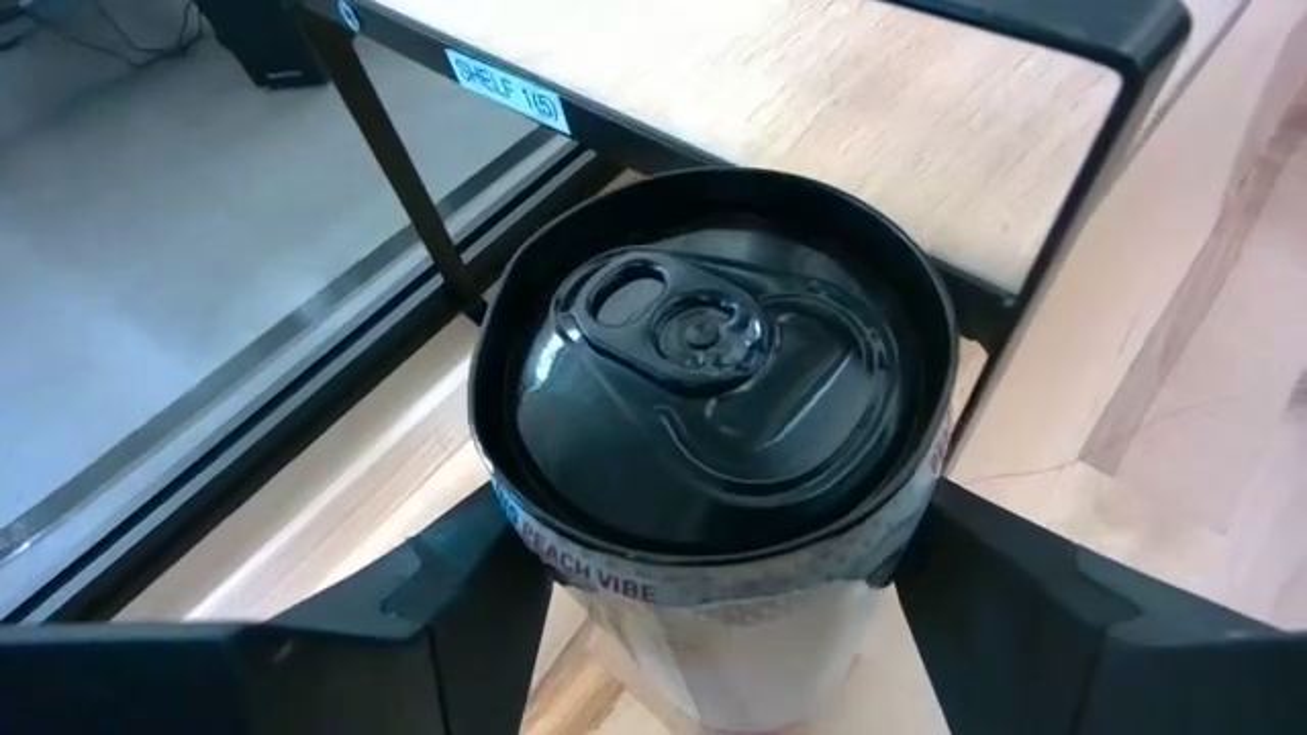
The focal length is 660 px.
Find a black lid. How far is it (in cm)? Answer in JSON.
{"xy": [705, 376], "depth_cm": 7.8}
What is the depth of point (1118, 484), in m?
0.212
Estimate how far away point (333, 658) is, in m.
0.045
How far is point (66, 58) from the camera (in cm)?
227.8
